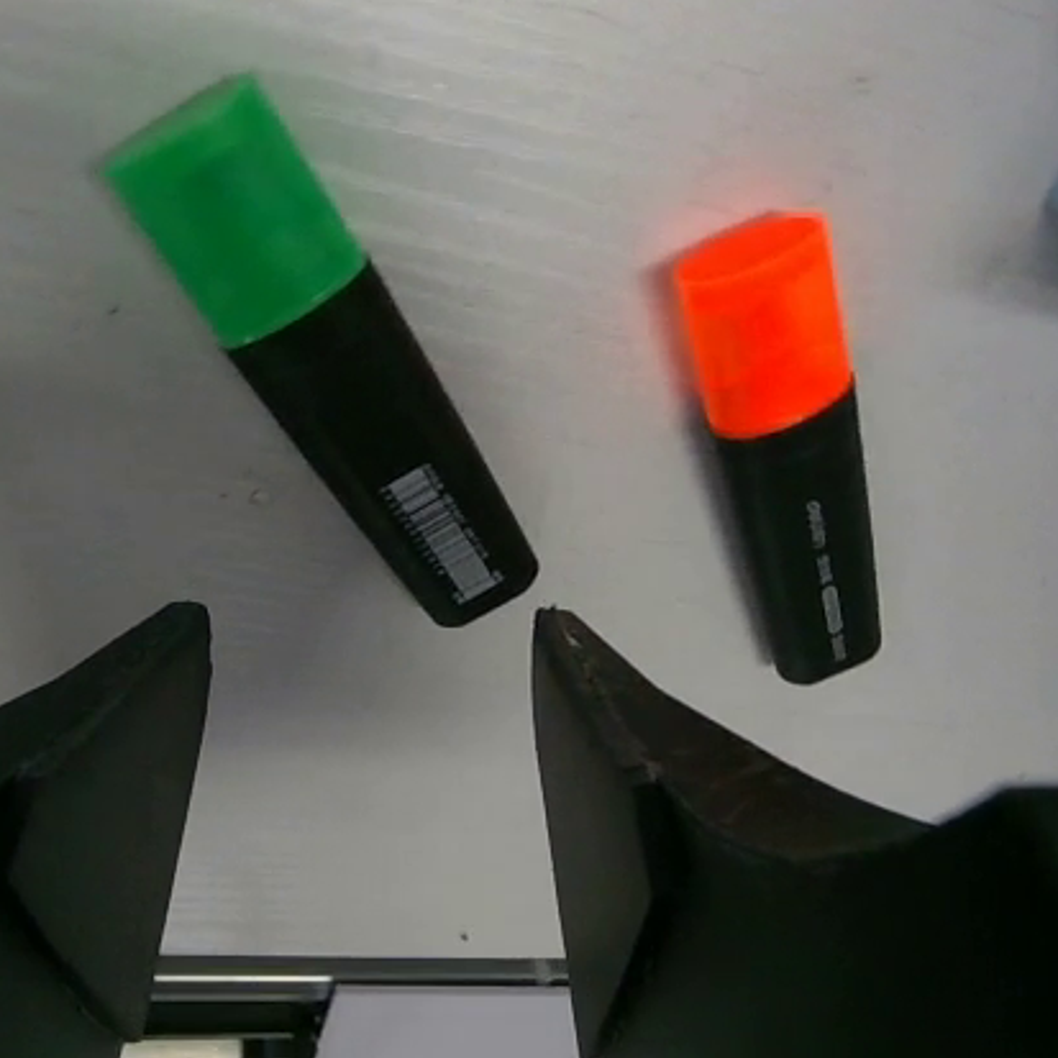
- From this photo, how wide is the orange-capped highlighter?
- 1.0 inches
